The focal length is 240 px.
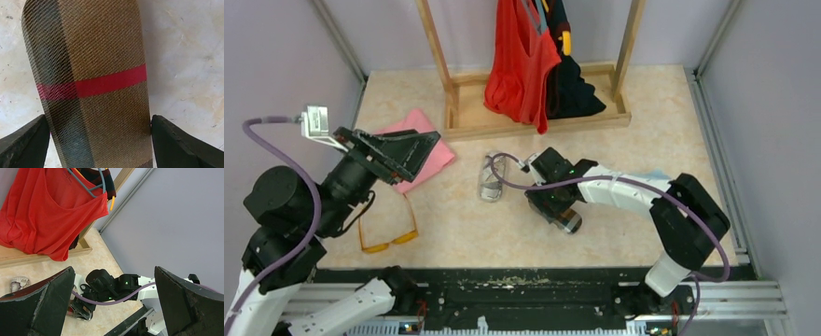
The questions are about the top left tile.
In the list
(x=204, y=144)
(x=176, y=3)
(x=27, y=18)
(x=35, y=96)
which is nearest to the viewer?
(x=204, y=144)

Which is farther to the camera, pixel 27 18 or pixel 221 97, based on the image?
pixel 221 97

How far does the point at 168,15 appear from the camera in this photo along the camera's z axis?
144 millimetres

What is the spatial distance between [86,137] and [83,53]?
4.7 centimetres

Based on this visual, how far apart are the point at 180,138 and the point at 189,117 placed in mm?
80

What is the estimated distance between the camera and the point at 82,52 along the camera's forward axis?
0.118 m

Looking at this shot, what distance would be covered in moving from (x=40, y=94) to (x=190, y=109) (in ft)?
0.350

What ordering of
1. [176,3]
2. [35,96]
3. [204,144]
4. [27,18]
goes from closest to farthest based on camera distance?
[204,144] < [27,18] < [176,3] < [35,96]

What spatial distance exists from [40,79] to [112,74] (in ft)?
0.127

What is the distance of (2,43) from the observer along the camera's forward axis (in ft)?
0.488

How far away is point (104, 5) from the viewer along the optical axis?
11.6 cm

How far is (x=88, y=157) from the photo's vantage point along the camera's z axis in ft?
0.450

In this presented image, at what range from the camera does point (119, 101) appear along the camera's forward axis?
130mm

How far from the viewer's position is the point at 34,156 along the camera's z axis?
0.373ft

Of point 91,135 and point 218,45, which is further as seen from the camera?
point 218,45

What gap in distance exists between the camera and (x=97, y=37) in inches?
4.62

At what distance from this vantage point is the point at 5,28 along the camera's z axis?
0.145 m

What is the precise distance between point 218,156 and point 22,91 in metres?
0.130

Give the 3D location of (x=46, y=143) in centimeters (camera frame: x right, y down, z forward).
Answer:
(-3.8, 3.5, 14.0)

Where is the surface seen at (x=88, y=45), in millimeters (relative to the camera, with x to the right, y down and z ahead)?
(-11, -19, 117)

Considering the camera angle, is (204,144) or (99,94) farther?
(99,94)

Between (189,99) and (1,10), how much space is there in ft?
0.447

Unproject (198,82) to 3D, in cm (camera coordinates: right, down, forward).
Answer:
(6.0, -0.1, 16.6)
